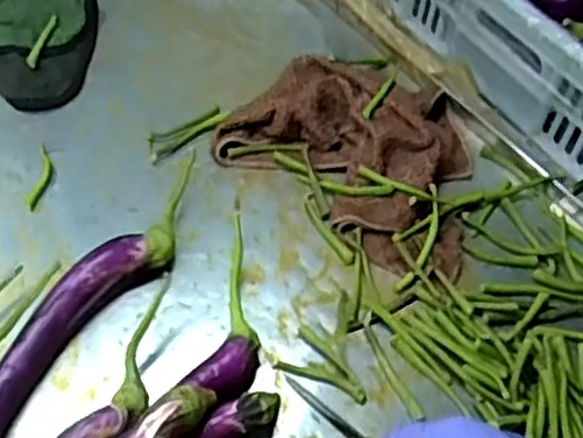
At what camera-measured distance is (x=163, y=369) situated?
2.022ft

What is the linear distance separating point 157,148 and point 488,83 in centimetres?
41.3

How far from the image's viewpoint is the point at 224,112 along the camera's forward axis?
31.16 inches

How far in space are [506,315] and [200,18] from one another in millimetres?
487

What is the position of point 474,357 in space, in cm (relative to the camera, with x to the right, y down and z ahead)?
(14.7, 11.1, 63.2)

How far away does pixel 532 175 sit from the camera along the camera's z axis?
0.773 m

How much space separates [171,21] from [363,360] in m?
0.475

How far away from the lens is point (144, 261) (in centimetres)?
64.4

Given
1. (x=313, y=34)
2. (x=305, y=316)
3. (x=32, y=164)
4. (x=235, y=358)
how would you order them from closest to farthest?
(x=235, y=358)
(x=305, y=316)
(x=32, y=164)
(x=313, y=34)

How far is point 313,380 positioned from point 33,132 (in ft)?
1.220

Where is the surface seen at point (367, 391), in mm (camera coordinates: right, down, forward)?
(60, 136, 615)

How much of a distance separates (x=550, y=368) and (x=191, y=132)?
395 mm

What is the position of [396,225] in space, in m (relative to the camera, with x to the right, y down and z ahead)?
(0.095, 0.006, 0.707)

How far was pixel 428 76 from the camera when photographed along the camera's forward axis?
2.764ft

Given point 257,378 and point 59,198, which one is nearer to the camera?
point 257,378

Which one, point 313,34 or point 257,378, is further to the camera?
point 313,34

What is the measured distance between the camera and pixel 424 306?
0.663 metres

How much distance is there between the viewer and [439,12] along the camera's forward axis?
971 millimetres

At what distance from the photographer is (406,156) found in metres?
0.747

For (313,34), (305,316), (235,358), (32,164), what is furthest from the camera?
(313,34)

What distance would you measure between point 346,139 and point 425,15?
30.7cm

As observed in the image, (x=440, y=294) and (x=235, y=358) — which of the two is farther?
(x=440, y=294)

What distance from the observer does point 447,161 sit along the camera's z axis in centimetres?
79.6
